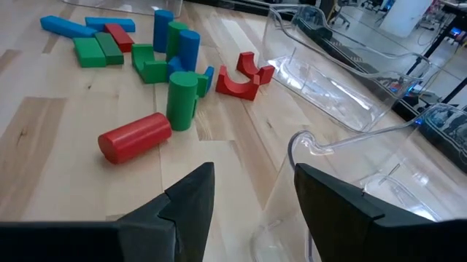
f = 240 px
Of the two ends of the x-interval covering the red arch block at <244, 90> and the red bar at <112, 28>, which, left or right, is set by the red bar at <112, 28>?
Left.
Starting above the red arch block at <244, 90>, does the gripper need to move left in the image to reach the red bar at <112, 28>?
Yes.
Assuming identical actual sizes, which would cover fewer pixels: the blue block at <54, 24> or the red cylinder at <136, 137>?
The blue block.
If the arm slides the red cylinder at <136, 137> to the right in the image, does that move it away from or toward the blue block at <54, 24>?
Away from.
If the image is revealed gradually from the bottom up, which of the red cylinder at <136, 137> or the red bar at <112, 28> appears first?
The red cylinder.
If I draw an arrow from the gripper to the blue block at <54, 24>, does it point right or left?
Left.
